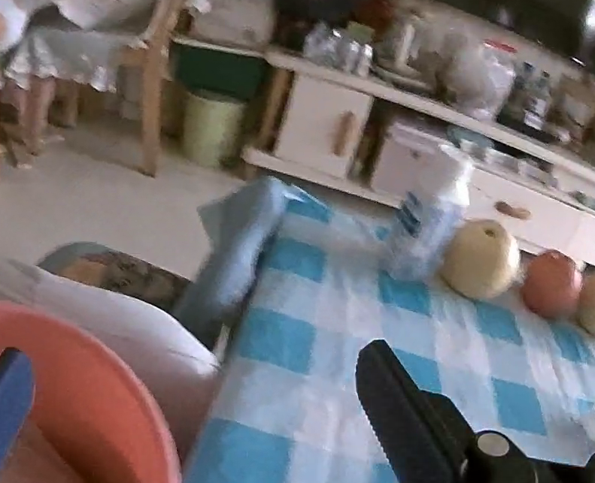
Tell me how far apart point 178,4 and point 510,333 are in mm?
1169

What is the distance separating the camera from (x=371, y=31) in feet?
4.54

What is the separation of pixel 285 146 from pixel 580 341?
1133 millimetres

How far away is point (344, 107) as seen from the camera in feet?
4.48

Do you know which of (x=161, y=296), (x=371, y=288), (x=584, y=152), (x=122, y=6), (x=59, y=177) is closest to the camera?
(x=371, y=288)

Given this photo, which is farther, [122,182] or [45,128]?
[45,128]

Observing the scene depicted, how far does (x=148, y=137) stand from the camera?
52.58 inches

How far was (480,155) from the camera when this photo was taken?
4.690 ft

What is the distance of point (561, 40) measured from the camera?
4.605ft

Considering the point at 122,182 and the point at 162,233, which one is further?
the point at 122,182

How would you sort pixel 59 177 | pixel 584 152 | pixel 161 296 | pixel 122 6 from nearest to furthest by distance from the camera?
pixel 161 296 → pixel 122 6 → pixel 59 177 → pixel 584 152

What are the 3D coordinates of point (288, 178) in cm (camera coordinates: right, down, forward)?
(-2.8, -21.2, 154.5)

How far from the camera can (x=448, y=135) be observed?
1.43 m

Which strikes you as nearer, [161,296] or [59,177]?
[161,296]

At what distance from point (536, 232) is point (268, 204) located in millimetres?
1359

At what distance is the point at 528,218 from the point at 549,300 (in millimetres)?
1148

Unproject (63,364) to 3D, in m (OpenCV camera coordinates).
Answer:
(-0.120, 0.067, 0.213)

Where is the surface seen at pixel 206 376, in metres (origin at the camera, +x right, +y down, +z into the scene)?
(-0.058, 0.091, 0.295)

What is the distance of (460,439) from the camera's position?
80mm

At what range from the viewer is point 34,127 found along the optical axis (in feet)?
4.40

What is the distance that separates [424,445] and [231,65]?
145.7 cm

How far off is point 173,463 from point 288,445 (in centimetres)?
10.8

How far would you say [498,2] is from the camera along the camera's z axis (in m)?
1.37
